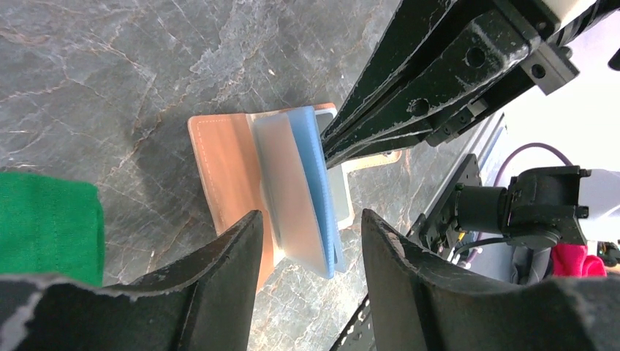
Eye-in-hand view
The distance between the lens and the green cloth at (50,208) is 13 centimeters.
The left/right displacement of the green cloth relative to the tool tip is 11 centimeters to the left.
